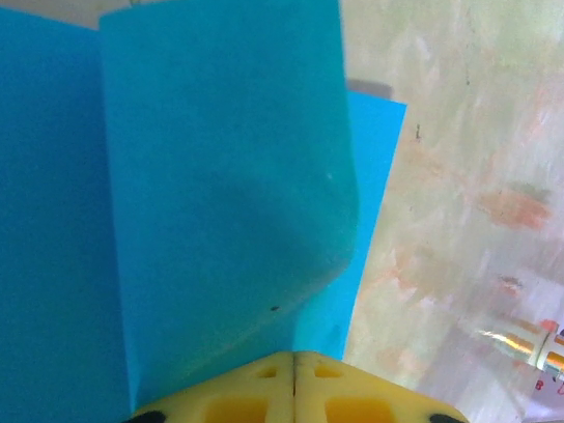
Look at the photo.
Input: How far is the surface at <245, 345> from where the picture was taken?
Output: 7.9 cm
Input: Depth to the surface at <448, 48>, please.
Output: 10.8 cm
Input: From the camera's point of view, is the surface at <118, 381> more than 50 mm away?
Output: yes
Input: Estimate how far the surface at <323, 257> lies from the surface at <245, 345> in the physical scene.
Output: 2.3 cm
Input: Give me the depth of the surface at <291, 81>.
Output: 6.4 cm
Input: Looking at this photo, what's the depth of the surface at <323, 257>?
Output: 8.3 cm
